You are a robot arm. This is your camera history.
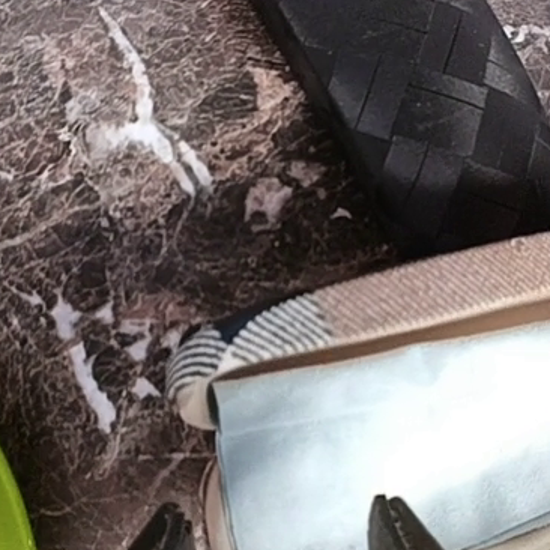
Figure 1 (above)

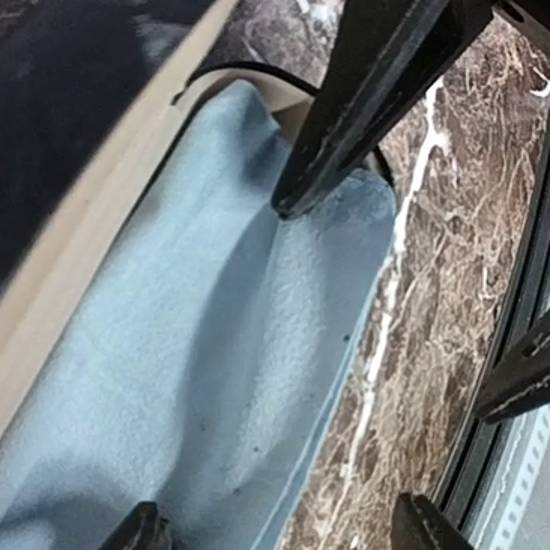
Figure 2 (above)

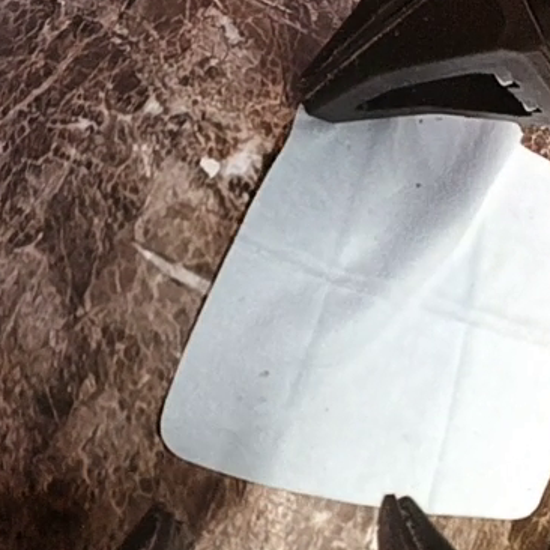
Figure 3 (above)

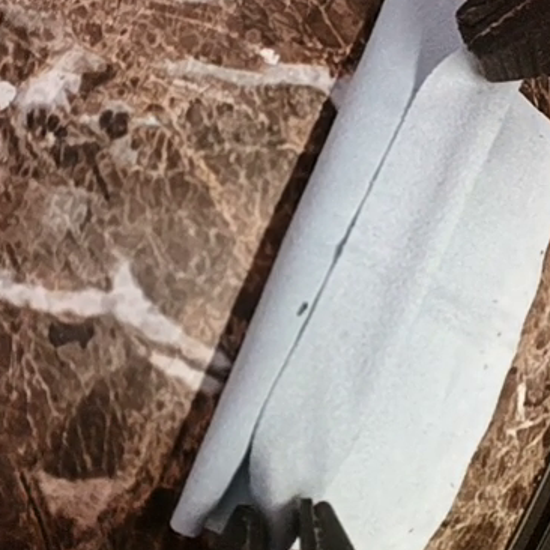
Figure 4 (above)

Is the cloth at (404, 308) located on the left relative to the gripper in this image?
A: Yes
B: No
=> B
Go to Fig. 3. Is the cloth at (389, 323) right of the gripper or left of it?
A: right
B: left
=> A
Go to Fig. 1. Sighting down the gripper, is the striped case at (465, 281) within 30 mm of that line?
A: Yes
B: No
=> B
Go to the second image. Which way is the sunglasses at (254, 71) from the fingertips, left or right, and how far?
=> left: 8 mm
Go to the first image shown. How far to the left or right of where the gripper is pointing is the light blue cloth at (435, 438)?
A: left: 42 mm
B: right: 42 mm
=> B
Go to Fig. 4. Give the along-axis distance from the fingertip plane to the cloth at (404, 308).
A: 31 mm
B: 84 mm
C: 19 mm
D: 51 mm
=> A
